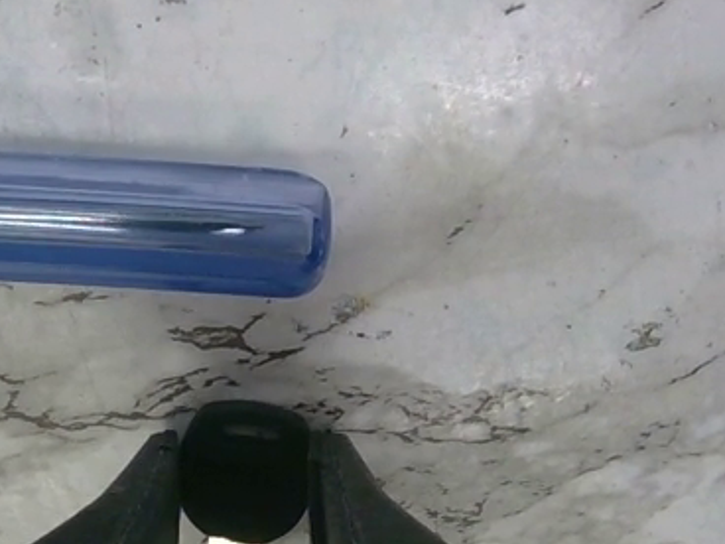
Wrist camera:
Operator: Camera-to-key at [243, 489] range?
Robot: Approx. 143 millimeters
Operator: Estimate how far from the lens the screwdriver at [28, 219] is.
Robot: Approx. 116 millimeters
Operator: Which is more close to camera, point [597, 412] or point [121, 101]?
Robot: Point [121, 101]
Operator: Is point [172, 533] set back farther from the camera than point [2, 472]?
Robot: No
